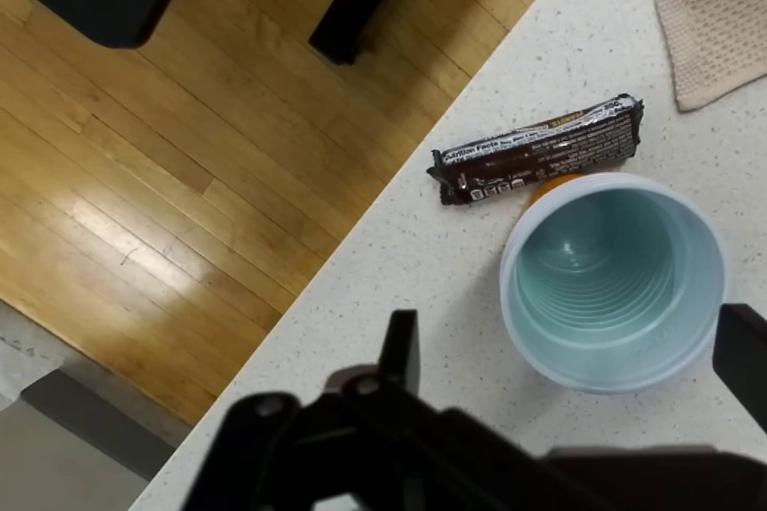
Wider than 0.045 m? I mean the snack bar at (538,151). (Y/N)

N.

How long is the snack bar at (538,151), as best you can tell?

0.122 m.

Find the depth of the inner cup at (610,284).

0.324 m.

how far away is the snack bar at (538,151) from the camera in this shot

0.319 m.

